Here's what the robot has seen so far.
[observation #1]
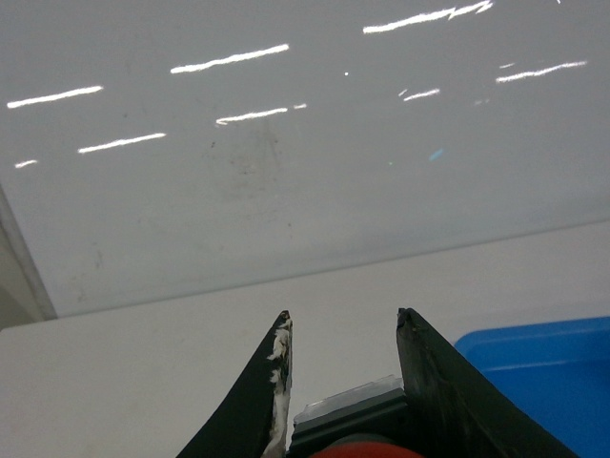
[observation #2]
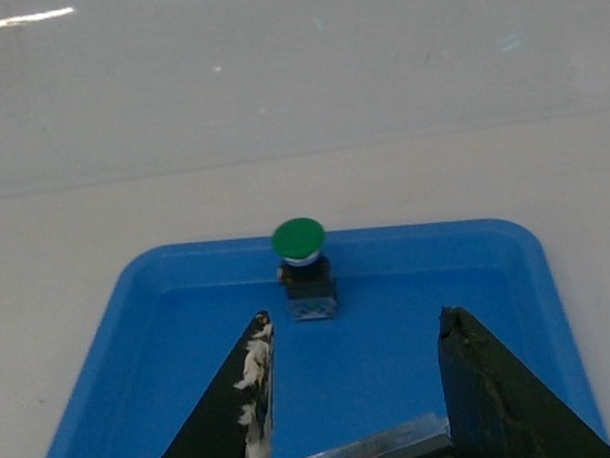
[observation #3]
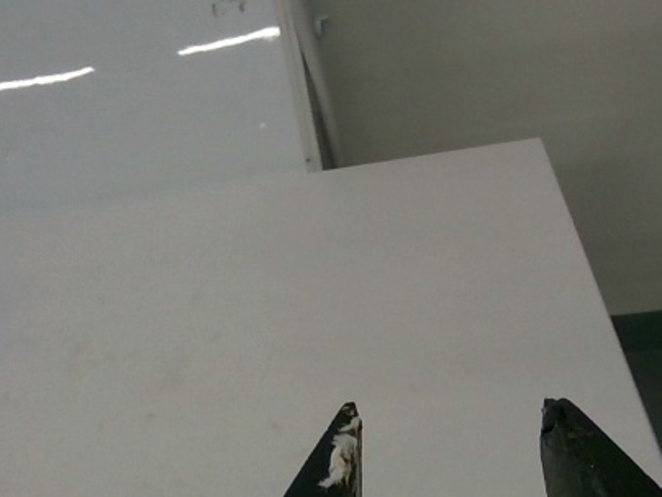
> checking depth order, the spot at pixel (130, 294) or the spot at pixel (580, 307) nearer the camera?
spot at pixel (580, 307)
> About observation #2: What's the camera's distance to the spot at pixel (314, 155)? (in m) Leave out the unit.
0.616
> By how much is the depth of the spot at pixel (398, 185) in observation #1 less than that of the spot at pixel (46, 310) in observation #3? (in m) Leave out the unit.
0.161
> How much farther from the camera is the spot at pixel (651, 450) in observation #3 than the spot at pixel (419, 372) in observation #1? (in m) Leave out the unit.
0.300
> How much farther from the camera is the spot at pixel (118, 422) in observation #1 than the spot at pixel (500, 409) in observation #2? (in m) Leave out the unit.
0.310
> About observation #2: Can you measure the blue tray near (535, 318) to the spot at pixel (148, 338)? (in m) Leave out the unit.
0.280
